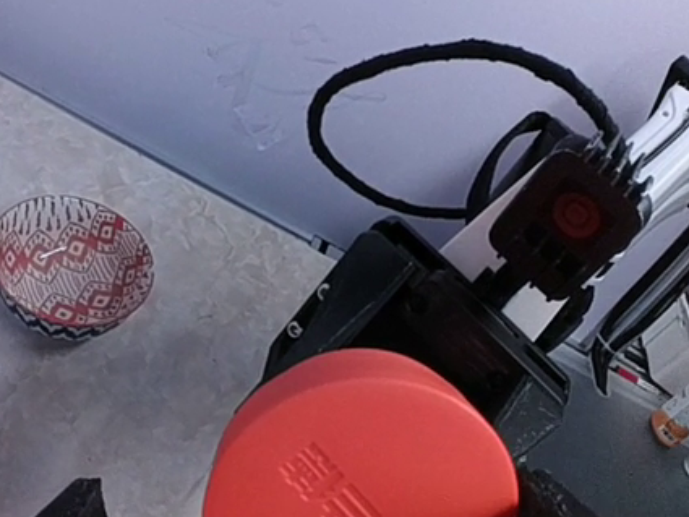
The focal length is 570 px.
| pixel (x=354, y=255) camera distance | 0.192 metres. |
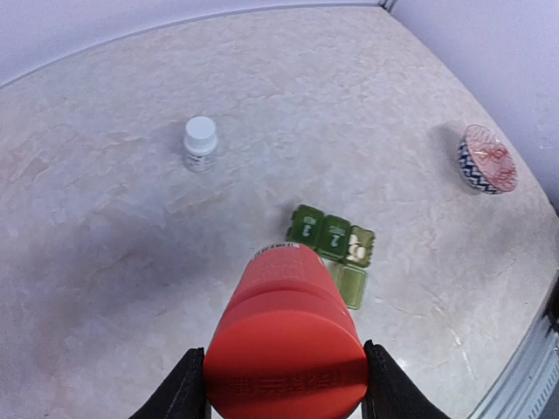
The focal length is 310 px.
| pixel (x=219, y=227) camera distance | 0.303 metres. |
